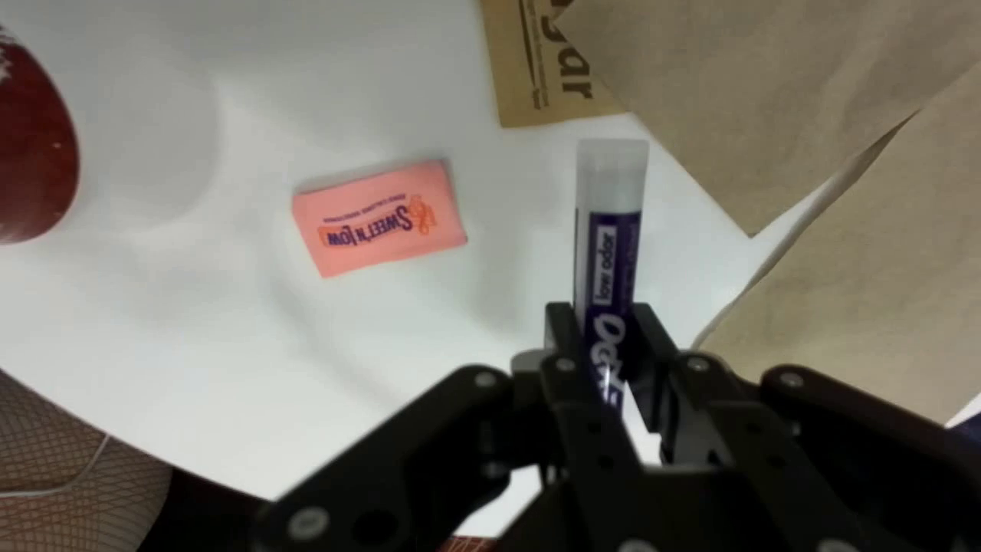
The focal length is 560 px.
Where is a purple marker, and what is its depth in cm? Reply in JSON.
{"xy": [611, 159], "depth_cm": 14.7}
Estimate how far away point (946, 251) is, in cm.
21.0
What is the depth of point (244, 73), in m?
0.192
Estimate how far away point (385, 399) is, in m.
0.250
